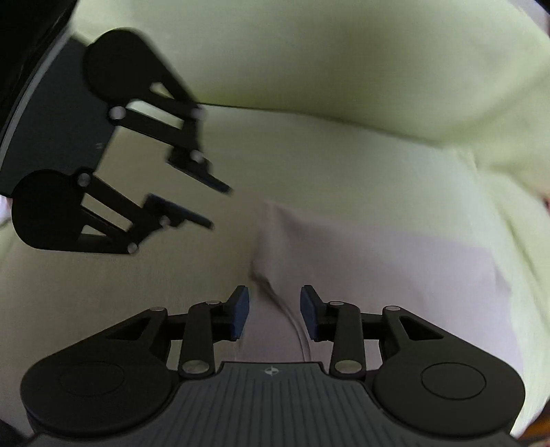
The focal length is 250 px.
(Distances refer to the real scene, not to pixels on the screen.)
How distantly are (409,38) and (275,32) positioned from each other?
0.207 meters

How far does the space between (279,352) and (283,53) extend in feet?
1.250

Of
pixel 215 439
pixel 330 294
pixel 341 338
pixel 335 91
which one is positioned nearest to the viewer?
pixel 215 439

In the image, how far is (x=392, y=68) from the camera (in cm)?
31.6

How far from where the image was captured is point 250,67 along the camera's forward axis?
0.328 metres

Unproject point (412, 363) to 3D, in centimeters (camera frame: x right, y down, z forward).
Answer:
(3.6, 3.4, 5.3)

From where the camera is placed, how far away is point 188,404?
42mm

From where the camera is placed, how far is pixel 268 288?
251 millimetres

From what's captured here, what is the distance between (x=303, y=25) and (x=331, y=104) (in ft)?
0.470

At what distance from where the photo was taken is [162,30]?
0.878 feet

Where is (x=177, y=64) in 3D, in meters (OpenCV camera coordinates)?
(-0.145, -0.260, 0.318)

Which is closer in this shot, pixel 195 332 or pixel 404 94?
pixel 195 332

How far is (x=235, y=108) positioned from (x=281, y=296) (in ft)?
1.034

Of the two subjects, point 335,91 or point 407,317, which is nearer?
point 407,317

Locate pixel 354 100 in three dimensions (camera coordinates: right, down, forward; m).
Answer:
(0.137, -0.217, 0.371)

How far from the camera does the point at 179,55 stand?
1.003 feet

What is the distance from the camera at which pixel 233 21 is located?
0.267 meters

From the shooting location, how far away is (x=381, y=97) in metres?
0.362

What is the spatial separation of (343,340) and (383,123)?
17.38 inches

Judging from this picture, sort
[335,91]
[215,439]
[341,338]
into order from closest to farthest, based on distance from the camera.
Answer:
[215,439]
[341,338]
[335,91]

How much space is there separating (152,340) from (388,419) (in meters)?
0.065

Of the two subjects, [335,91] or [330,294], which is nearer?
[330,294]

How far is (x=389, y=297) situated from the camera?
25.9 centimetres
